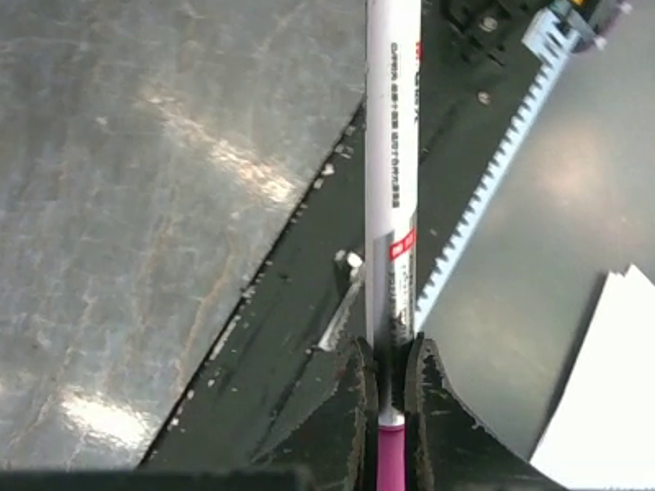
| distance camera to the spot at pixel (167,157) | 39.8 cm. |
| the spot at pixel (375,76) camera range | 11.9 cm. |
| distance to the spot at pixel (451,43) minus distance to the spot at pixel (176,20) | 7.6 cm. |
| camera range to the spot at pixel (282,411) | 43.7 cm. |
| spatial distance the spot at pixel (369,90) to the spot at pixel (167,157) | 29.9 cm. |
